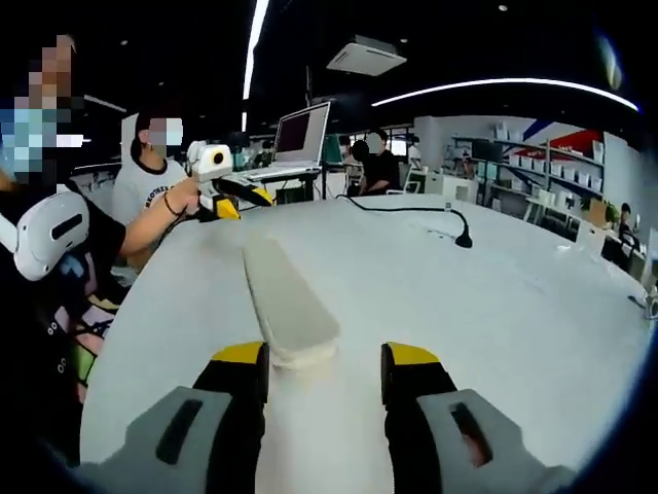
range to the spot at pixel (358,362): 15.7cm
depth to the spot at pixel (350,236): 42.9cm
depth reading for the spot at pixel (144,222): 36.0cm
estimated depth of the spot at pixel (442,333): 17.6cm
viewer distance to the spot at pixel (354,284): 26.7cm
